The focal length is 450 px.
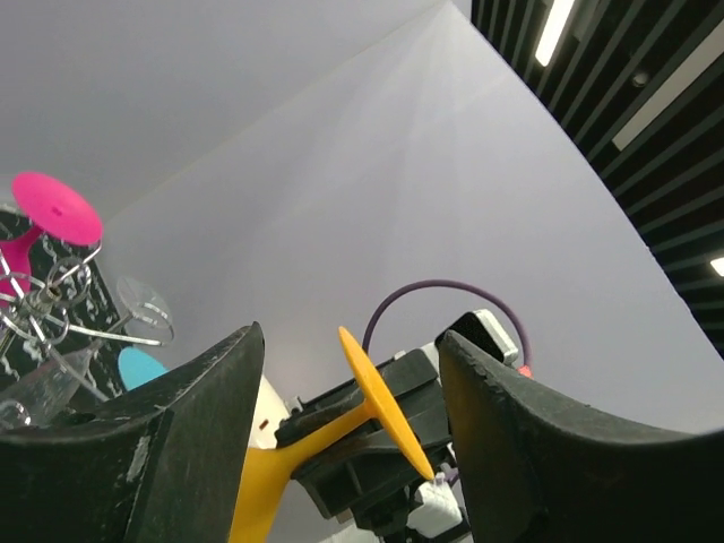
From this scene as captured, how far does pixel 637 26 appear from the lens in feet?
7.080

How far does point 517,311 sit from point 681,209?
7.155 feet

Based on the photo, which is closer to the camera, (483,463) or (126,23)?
(483,463)

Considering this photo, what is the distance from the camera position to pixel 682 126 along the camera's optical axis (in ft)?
7.041

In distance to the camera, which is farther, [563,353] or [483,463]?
[563,353]

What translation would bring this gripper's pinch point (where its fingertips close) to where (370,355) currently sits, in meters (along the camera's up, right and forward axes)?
(-0.136, 0.034, 0.702)

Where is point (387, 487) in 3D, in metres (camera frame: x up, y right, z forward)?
(-0.124, 0.020, 0.258)

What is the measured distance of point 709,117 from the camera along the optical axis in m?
2.005

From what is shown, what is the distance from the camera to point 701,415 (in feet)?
2.312

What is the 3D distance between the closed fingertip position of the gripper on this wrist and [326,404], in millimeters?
129

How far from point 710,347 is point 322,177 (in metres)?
0.751

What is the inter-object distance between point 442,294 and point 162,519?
2.579 ft

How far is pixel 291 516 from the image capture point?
2.821 ft

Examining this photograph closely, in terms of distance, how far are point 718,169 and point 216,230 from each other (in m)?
2.347

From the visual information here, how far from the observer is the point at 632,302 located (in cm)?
74.3

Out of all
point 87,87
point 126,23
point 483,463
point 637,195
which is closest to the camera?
point 483,463

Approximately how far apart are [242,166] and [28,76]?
408 mm

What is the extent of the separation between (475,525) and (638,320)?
0.785 metres

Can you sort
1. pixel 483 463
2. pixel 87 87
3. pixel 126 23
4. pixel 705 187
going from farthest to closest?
1. pixel 705 187
2. pixel 87 87
3. pixel 126 23
4. pixel 483 463

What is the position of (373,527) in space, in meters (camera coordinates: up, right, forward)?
(-0.211, 0.017, 0.366)

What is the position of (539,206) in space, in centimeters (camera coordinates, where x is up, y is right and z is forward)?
(12.4, 33.7, 80.4)

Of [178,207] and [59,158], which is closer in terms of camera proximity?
[59,158]

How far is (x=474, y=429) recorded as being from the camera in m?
0.096

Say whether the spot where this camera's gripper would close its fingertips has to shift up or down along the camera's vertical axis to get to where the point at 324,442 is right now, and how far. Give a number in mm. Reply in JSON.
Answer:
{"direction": "down", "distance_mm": 54}

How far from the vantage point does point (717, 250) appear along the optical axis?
226.9 centimetres

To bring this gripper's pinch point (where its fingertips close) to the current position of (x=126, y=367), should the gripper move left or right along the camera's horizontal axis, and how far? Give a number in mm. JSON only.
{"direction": "left", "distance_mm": 159}

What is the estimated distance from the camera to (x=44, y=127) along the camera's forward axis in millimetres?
745
